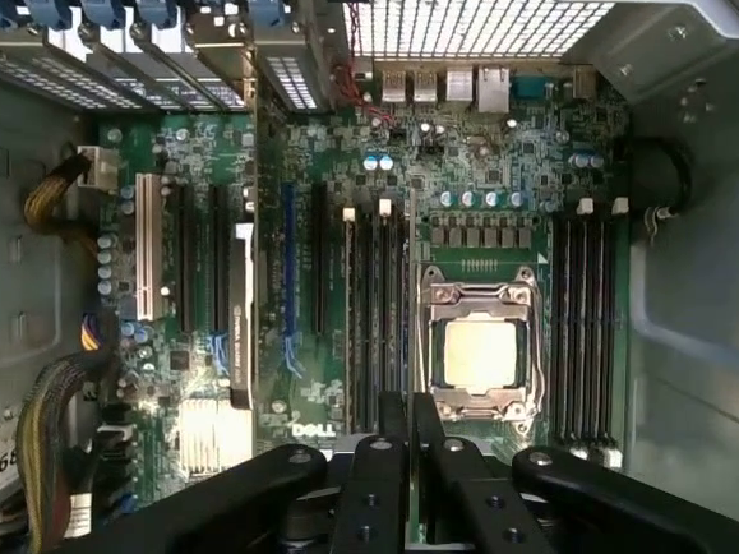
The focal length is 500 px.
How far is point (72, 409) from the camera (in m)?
0.291
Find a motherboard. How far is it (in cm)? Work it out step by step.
Position in the image: (301, 266)
Endpoints: (118, 312), (625, 257)
Apparent size = sqrt((625 - 118)^2 + (312 - 257)^2) = 510 px
Physical size: about 30.8 cm
Depth = focal length * physical size / apparent size = 500 * 30.8 / 510 = 30.2 cm
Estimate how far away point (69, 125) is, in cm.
28.7
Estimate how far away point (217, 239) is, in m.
0.298
